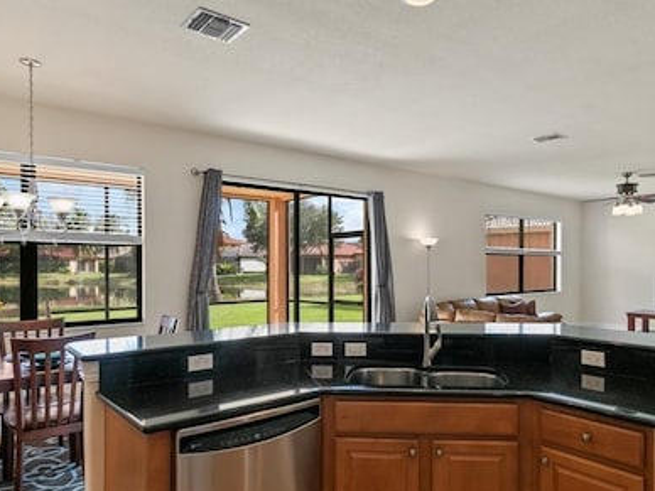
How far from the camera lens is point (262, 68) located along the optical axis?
3.51 meters

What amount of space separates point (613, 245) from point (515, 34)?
8256 mm

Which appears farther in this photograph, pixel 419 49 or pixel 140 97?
pixel 140 97

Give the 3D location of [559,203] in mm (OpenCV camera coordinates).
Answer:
(4801, -866, 9604)

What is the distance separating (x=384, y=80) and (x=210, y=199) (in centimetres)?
240

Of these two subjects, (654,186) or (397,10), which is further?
(654,186)

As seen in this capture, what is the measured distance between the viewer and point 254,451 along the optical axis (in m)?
1.94

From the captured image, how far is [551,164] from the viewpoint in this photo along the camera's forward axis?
643 cm

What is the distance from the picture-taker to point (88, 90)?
13.5 feet

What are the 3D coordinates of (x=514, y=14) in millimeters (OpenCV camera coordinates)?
(1021, -1252, 2601)

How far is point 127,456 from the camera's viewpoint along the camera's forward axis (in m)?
1.96

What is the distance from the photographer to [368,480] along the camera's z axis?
2.11 m

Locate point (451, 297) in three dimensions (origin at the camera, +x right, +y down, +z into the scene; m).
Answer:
(2.03, 0.85, 7.70)

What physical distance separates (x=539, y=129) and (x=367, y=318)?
336 centimetres

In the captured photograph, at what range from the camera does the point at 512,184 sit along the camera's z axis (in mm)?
8182

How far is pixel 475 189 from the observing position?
8.10 m

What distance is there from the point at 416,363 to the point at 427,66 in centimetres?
203

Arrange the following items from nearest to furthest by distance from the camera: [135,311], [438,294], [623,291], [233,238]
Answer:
[135,311]
[233,238]
[438,294]
[623,291]

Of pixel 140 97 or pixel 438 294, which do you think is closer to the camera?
pixel 140 97

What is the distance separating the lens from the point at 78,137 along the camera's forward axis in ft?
15.5

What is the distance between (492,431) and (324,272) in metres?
4.67

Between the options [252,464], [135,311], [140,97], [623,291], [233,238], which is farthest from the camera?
[623,291]

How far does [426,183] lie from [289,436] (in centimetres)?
591
